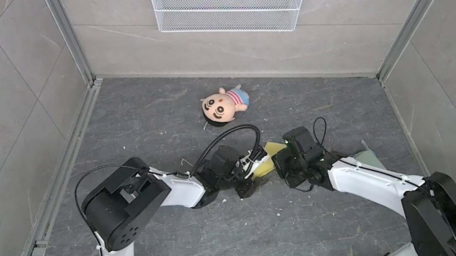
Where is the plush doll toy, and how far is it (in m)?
(220, 108), 1.020 m
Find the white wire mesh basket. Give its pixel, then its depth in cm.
(175, 9), 95.8 cm
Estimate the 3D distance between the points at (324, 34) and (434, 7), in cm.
34.5
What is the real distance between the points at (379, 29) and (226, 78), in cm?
58.8
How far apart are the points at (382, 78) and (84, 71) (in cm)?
120.9
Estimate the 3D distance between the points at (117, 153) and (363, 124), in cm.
85.4
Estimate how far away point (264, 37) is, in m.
1.159
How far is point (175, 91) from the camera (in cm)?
119.1
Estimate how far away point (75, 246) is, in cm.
82.7
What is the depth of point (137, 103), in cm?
114.8
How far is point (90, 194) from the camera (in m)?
0.505
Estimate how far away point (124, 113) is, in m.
1.117
